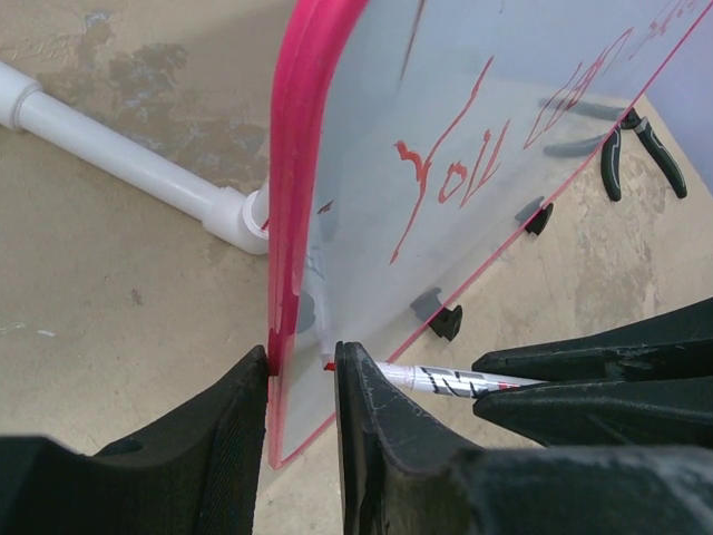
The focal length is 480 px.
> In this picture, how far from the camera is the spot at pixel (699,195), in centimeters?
59.9 centimeters
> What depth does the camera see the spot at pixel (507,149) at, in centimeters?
16.9 centimeters
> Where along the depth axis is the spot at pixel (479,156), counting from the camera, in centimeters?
14.9 centimeters
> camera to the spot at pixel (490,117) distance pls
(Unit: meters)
0.133 meters
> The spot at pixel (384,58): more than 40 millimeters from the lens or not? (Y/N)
Y
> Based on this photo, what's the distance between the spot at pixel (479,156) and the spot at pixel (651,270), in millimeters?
462 millimeters
